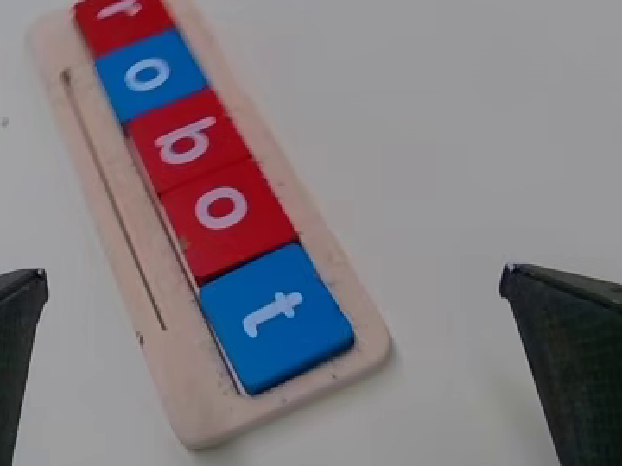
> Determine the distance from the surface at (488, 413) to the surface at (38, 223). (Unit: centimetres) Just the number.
13
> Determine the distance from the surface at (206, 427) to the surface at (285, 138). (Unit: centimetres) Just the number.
9
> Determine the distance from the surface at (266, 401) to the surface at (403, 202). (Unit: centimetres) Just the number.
7
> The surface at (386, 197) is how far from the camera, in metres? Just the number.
0.19
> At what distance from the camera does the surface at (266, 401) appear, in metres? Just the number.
0.16
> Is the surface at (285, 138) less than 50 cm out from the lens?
Yes
